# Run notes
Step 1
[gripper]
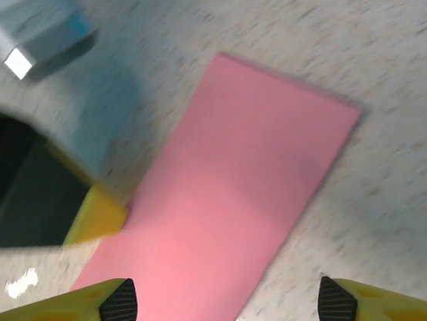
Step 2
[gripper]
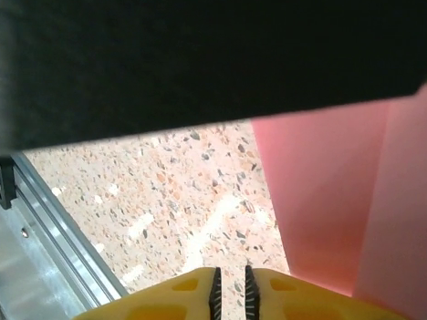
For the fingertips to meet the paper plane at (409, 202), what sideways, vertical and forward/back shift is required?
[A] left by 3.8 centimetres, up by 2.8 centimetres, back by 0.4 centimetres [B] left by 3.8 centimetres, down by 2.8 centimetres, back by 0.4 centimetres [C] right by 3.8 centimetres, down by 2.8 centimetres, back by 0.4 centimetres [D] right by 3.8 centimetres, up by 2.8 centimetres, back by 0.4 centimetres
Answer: [D] right by 3.8 centimetres, up by 2.8 centimetres, back by 0.4 centimetres
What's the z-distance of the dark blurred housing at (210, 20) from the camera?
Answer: 2.1 centimetres.
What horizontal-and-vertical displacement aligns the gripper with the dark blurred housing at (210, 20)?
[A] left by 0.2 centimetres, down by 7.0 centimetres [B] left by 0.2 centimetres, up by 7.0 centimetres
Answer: [B] left by 0.2 centimetres, up by 7.0 centimetres
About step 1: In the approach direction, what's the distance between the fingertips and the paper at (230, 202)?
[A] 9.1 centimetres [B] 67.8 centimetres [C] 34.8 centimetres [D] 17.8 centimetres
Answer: [A] 9.1 centimetres
